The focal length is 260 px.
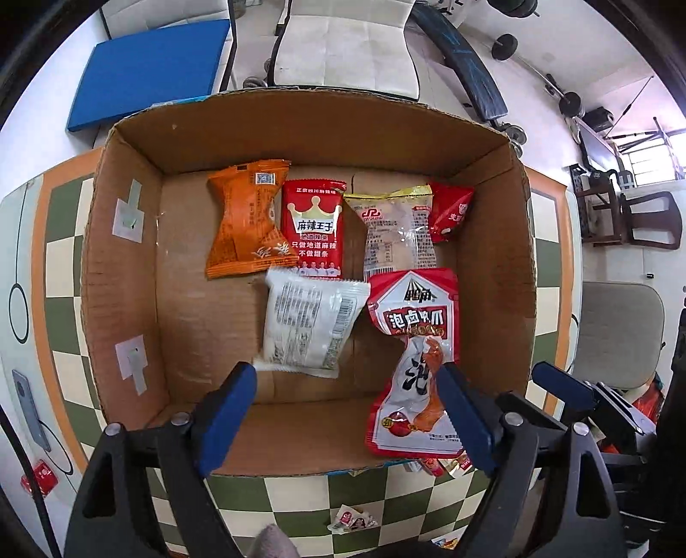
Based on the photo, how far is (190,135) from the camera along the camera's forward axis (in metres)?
0.158

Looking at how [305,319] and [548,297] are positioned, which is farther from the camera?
[548,297]

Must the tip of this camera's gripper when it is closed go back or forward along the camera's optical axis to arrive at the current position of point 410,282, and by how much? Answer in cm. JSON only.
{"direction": "forward", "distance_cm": 8.8}

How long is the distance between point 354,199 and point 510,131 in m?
1.466

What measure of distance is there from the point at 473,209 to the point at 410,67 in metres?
0.709

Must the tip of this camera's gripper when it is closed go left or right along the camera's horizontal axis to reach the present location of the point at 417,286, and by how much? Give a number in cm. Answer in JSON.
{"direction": "right", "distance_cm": 5.9}

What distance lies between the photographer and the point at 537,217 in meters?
0.351

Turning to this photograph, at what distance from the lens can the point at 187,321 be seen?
21.8 centimetres

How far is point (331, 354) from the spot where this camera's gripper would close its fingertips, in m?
0.108

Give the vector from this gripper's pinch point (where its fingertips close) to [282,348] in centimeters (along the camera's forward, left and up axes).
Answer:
(9.5, 5.8, -1.9)

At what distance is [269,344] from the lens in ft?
0.729

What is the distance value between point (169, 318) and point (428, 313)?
9.44 inches

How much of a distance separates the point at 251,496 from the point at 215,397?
0.314 meters

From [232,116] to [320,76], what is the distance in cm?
61.8

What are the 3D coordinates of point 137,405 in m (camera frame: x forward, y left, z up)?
(0.147, 0.172, -0.096)

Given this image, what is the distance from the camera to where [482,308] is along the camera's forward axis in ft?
0.790

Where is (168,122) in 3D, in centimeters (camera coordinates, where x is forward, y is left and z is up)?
(13.1, 13.3, 12.3)

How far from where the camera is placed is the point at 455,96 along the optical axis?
3.612ft

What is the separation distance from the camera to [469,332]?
260mm

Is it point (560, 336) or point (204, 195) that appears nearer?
point (204, 195)

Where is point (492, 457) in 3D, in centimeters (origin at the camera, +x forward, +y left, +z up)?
(6.0, -4.5, -5.2)

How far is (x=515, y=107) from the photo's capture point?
3.932ft

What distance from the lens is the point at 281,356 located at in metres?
0.227

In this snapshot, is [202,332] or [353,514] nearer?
[202,332]

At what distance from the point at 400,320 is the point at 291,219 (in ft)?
0.428
